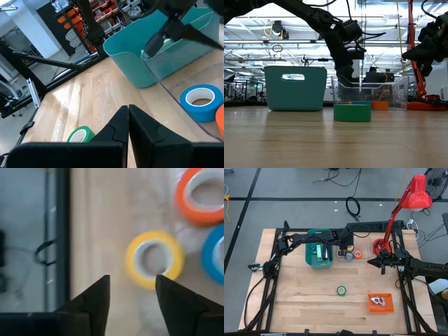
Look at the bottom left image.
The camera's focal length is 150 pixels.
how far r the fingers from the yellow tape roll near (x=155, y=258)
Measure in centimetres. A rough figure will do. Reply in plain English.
The yellow tape roll near (x=155, y=258) lies roughly 8 centimetres from the fingertips.
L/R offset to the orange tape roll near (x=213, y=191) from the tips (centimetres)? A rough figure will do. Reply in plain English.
The left-right offset of the orange tape roll near (x=213, y=191) with respect to the end effector is 9 centimetres to the right.
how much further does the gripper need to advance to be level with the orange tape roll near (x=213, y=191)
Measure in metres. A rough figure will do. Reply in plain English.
The approach depth from the fingertips to the orange tape roll near (x=213, y=191) is about 0.07 metres.
